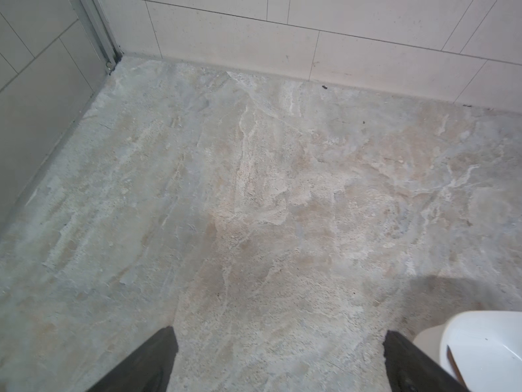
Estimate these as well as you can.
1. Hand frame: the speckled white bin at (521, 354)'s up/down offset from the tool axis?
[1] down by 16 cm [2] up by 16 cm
1
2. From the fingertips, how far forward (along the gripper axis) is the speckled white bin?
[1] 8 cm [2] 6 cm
1
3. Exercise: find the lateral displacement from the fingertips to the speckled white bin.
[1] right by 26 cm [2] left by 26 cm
1
